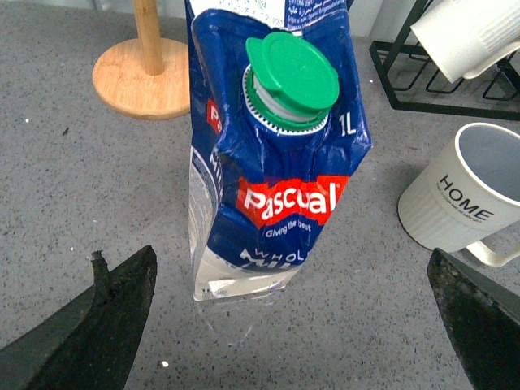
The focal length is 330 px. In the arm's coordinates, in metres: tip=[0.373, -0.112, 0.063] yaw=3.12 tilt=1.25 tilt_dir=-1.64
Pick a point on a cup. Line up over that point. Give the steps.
Cup: at (463, 198)
Where the gripper would land: (239, 382)
Error right in the image ≈ 0.159 m
Error up in the image ≈ 0.111 m
Image right, in the arm's axes = (cos(yaw), sin(yaw)) = (cos(3.12), sin(3.12)) = (-1.000, 0.022)
Image up, in the arm's axes = (-sin(yaw), cos(yaw)) = (-0.022, -1.000)
Move = error right · image right + error up · image up = 0.159 · (-1.000, 0.022) + 0.111 · (-0.022, -1.000) = (-0.161, -0.108) m
New position = tip + move = (0.373, -0.112) + (-0.161, -0.108) = (0.212, -0.220) m
Distance to move = √((-0.161)² + (-0.108)²) = 0.194 m
Lined up already (within 0.02 m)? 0.194 ≥ 0.02, so no
